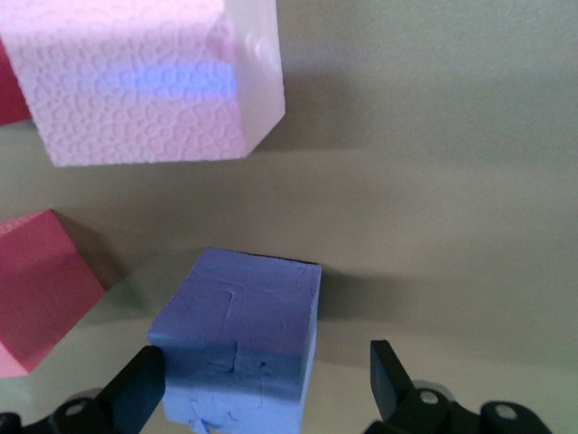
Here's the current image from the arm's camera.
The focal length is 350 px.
**Question:** Measure how far the pale pink block at pixel (131, 80) is from the gripper's fingertips. In centimetres, please. Leave out the unit.
**Answer:** 12.5

**Question:** The purple block at pixel (236, 332): lateral and vertical shift needed to align the TCP in centimetres?
**Answer:** left by 1.1, up by 1.9

**Question:** How far apart are the jaw tips and the red block at pixel (14, 110) in centimetres? Leave out the unit.
**Answer:** 13.6

